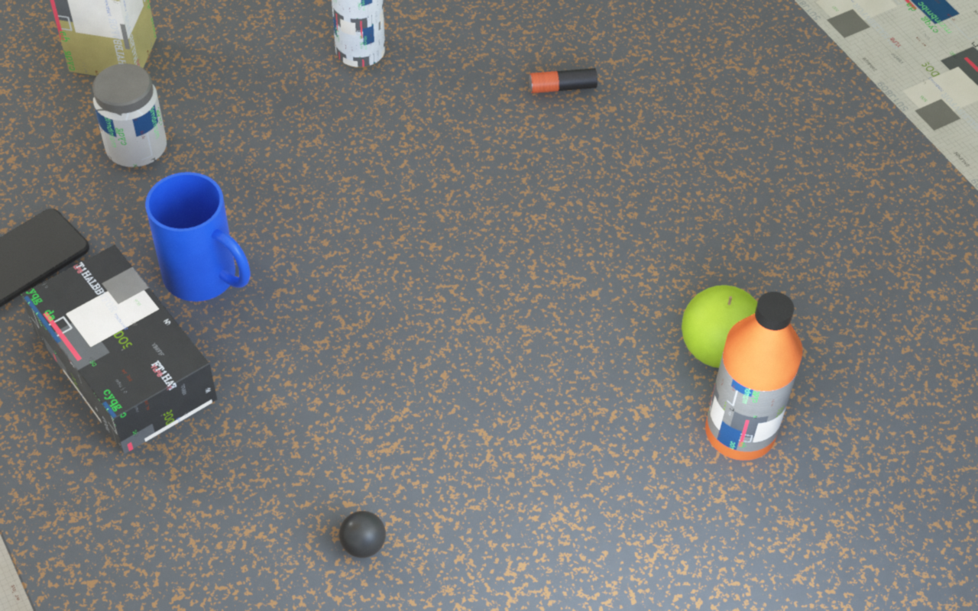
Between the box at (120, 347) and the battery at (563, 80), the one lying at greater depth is the battery.
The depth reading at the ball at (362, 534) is 134 cm.
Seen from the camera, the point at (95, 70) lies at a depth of 169 cm.
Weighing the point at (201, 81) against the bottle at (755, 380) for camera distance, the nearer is the bottle at (755, 380).
